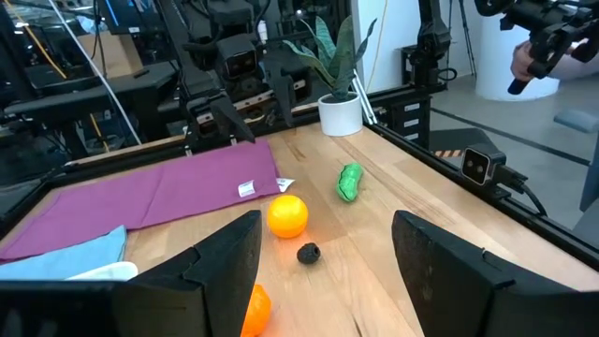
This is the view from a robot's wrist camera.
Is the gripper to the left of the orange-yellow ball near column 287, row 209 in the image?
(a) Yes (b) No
(b)
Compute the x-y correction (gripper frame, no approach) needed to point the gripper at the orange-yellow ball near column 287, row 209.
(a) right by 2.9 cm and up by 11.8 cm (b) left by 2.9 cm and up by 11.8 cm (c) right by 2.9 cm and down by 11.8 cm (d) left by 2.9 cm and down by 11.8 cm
(d)
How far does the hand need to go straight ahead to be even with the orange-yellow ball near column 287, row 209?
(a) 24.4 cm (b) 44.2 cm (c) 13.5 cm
(a)
